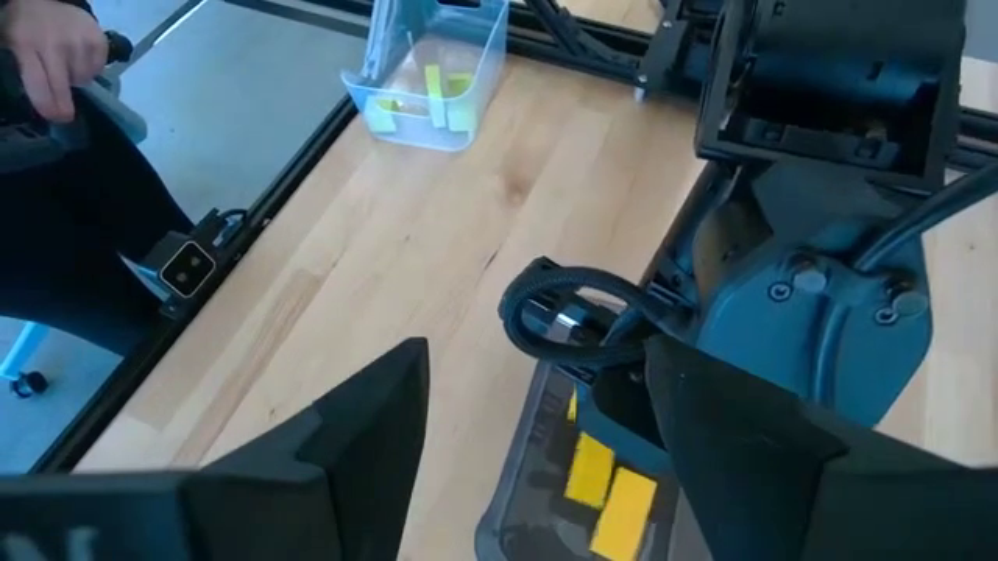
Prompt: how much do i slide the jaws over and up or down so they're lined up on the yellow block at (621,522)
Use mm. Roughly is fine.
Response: Shift it 76 millimetres right and 235 millimetres down.

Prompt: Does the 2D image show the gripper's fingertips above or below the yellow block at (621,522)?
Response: In the 2D image, the gripper's fingertips are above the yellow block at (621,522).

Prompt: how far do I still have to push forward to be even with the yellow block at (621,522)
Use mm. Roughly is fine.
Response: Approx. 181 millimetres.

